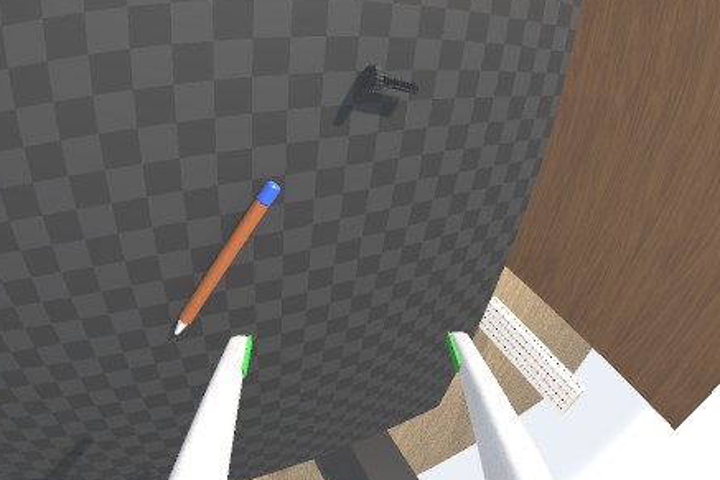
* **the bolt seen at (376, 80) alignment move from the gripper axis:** right 1.6 centimeters, then up 8.2 centimeters
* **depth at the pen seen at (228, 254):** 23.7 centimeters
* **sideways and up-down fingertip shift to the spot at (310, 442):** left 1.9 centimeters, then down 31.9 centimeters
